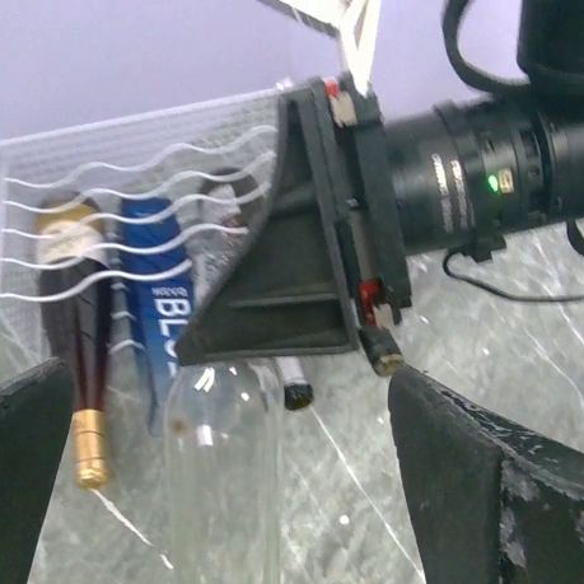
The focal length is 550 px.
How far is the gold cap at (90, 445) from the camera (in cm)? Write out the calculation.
Real size ~ 6.6 cm
Opposite edges: (88, 409), (93, 489)
Size in the image = sqrt((93 - 88)**2 + (489 - 409)**2) = 80 px
Depth = focal length * real size / size in the image = 550 * 6.6 / 80 = 45.4 cm
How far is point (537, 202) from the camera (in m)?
0.203
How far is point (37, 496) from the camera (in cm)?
12.5
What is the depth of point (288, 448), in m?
0.491
